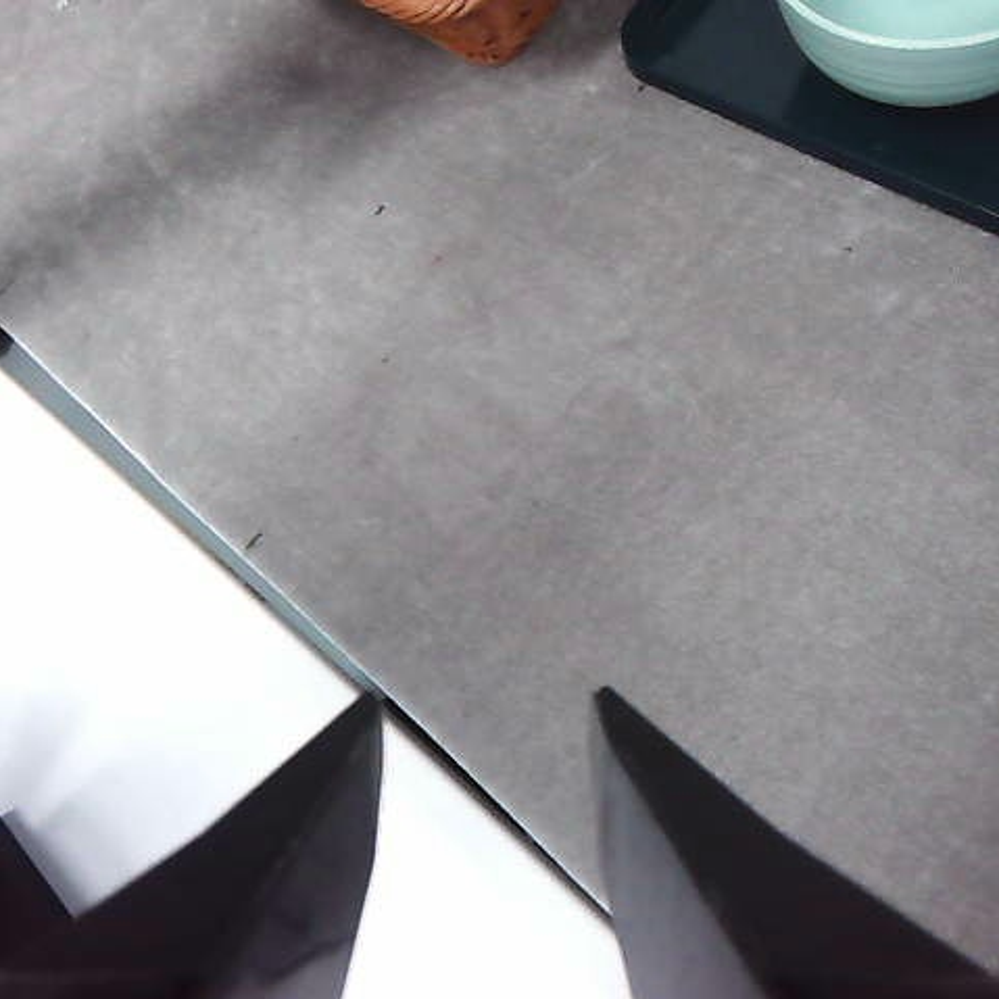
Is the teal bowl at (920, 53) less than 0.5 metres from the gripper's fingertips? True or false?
true
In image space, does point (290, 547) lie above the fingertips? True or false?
true
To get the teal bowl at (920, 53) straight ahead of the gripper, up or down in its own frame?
up
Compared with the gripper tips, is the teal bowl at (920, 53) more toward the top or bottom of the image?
top
